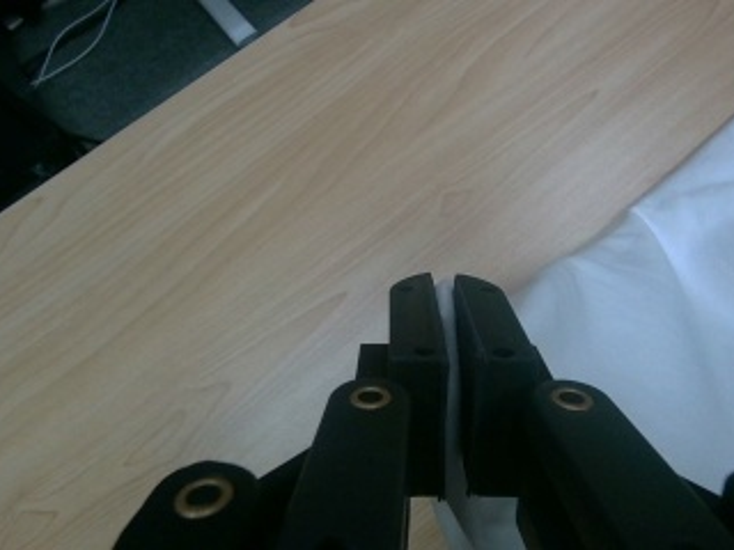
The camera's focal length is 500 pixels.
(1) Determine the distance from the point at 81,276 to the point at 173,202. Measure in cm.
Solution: Around 6.7 centimetres
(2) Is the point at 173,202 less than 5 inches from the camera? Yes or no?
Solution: No
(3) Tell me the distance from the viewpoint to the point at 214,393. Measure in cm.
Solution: Around 24.8 centimetres
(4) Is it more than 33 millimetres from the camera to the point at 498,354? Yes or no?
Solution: Yes
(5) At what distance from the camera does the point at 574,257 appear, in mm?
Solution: Around 231 millimetres
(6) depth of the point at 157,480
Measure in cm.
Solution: Around 23.7 centimetres
